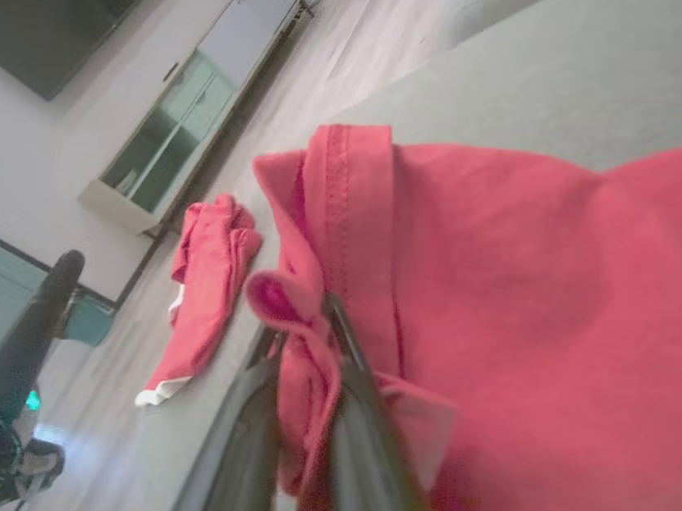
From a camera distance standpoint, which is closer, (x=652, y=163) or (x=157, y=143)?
(x=652, y=163)

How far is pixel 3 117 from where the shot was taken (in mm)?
1828

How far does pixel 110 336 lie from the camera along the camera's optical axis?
2022mm

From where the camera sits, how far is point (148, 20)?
7.950 feet

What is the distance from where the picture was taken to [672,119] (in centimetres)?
18.5

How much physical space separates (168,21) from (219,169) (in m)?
1.055

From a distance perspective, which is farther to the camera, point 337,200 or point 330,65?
point 330,65

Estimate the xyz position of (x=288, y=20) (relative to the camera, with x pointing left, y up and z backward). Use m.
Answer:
(0.364, 1.618, -2.806)

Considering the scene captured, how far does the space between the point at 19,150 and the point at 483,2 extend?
7.362ft

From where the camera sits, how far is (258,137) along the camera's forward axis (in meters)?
2.157

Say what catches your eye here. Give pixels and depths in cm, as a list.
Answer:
- cloth (554,290): 14.3 cm

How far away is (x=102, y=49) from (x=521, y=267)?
2.774 m

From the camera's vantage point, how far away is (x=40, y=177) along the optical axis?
1.925m

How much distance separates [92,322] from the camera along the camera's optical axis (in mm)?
2023

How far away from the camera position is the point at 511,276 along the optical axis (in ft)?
0.474

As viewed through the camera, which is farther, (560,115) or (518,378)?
(560,115)

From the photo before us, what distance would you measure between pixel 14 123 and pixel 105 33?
72.8 cm

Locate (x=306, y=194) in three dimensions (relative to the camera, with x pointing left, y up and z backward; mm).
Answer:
(11, 19, -128)
